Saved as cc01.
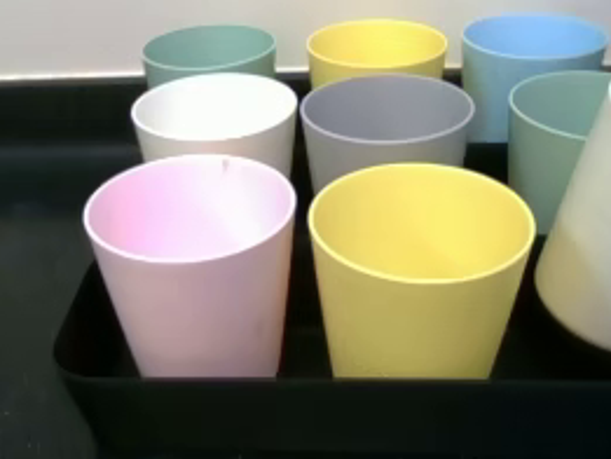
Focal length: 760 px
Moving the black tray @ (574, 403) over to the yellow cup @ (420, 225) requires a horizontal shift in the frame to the left.
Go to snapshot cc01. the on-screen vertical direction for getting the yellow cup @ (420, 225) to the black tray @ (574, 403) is down
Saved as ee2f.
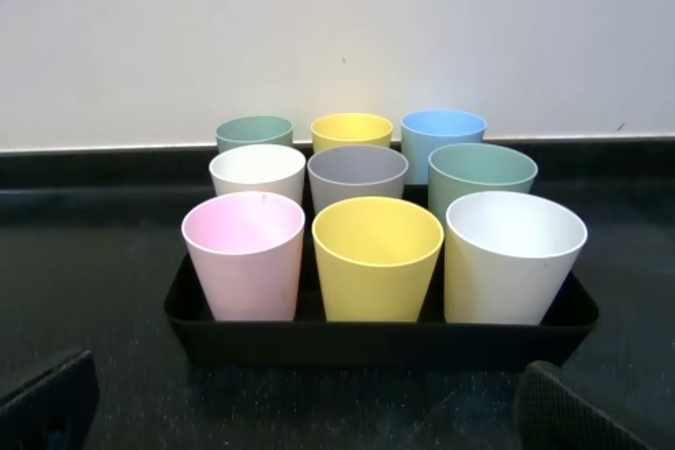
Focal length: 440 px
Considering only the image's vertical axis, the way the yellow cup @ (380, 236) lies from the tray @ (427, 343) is up.
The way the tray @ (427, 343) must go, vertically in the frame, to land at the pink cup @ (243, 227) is up.
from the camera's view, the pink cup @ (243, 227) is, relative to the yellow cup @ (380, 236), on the left.
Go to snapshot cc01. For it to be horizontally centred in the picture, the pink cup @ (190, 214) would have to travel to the right.
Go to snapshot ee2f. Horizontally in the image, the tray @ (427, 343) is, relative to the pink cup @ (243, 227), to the right.
